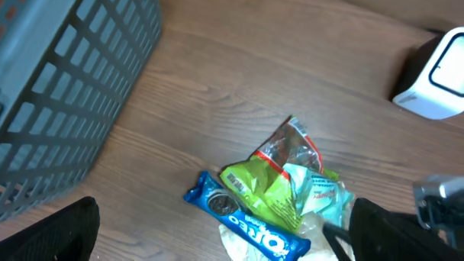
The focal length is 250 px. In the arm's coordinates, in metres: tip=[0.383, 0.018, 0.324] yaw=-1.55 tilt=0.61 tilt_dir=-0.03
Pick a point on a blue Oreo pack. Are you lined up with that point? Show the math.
Blue Oreo pack: at (281, 246)
Spot straight below the gripper: (212, 173)
Offset right in the image: about 0.097 m
Offset up in the image: about -0.096 m
Image right, in the arm's axes = (cos(yaw), sin(yaw)) = (cos(-1.55), sin(-1.55)) = (0.021, -1.000)
Image up, in the arm's axes = (-sin(yaw), cos(yaw)) = (1.000, 0.021)
Move = offset right * image right + offset up * image up = 0.097 * (0.021, -1.000) + (-0.096) * (1.000, 0.021) = (-0.094, -0.099) m
New position = tip + move = (0.383, 0.018) + (-0.094, -0.099) = (0.289, -0.081) m
Length of the move = sqrt((-0.094)^2 + (-0.099)^2) = 0.137 m
Lined up (within 0.02 m)? 0.137 >= 0.02, so no
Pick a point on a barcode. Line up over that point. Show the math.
Barcode: at (237, 184)
Spot straight below the gripper: (212, 173)
Offset right in the image: about 0.040 m
Offset up in the image: about -0.016 m
Image right, in the arm's axes = (cos(yaw), sin(yaw)) = (cos(-1.55), sin(-1.55)) = (0.021, -1.000)
Image up, in the arm's axes = (-sin(yaw), cos(yaw)) = (1.000, 0.021)
Move = offset right * image right + offset up * image up = 0.040 * (0.021, -1.000) + (-0.016) * (1.000, 0.021) = (-0.015, -0.040) m
New position = tip + move = (0.383, 0.018) + (-0.015, -0.040) = (0.368, -0.022) m
Length of the move = sqrt((-0.015)^2 + (-0.040)^2) = 0.043 m
Already lined up (within 0.02 m)? 0.043 >= 0.02, so no
